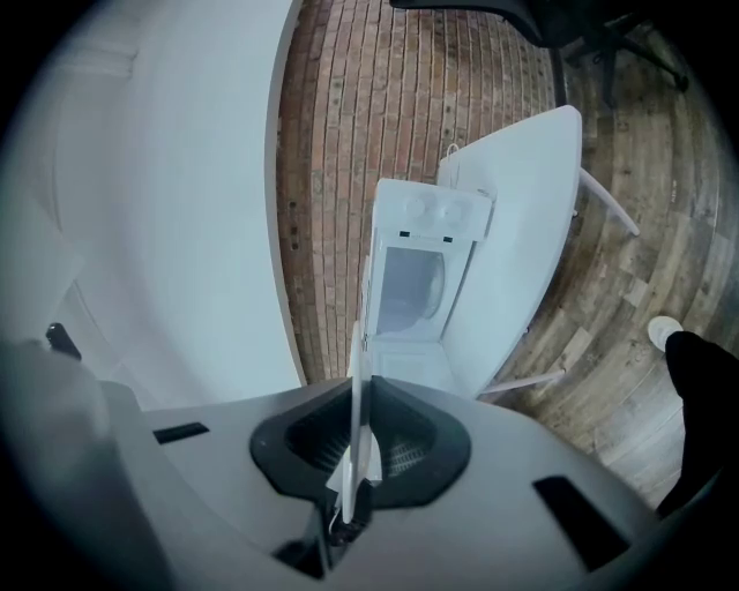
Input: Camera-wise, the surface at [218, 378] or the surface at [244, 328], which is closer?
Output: the surface at [244, 328]
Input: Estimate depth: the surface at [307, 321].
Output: 1.018 metres
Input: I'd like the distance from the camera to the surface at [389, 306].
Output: 0.713 metres
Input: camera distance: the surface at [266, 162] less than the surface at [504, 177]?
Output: nope
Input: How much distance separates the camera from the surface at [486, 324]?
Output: 0.334 metres
